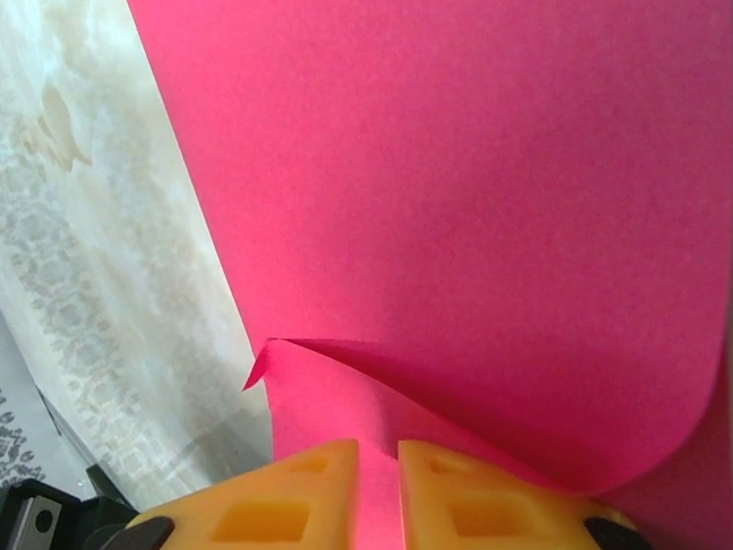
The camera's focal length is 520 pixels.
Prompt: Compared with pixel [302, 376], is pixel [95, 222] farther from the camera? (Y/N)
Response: Y.

